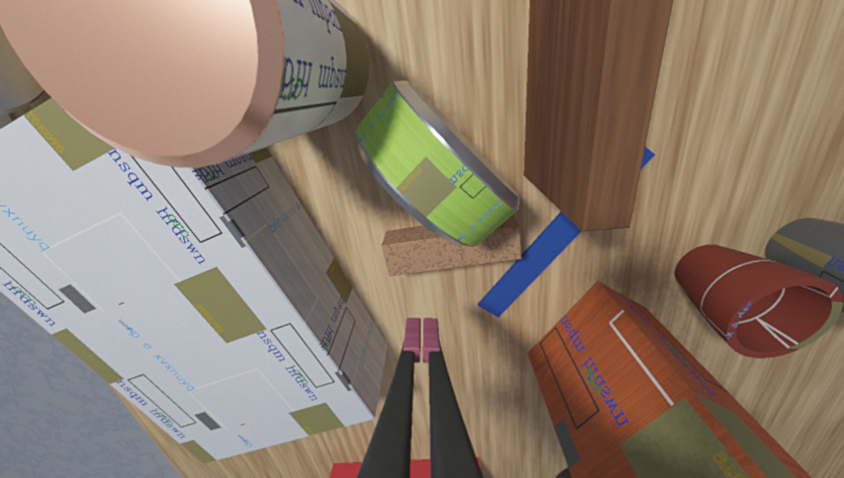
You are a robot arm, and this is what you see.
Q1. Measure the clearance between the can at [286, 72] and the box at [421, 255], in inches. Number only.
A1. 3

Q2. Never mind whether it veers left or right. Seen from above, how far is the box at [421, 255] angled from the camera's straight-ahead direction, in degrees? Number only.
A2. 77

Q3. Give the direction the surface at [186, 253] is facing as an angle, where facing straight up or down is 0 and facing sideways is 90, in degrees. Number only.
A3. 0

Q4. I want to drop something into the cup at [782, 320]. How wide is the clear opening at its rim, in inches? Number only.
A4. 2

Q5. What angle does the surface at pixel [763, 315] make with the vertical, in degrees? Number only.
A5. 9

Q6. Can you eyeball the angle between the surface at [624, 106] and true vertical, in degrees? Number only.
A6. 90

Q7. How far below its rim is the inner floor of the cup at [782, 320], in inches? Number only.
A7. 2

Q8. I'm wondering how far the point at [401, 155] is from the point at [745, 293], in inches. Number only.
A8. 8

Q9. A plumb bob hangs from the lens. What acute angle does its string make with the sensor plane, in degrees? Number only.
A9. 64

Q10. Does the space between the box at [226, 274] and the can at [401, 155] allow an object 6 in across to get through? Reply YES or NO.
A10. NO.

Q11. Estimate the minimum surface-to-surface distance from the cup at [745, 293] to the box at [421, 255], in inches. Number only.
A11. 5

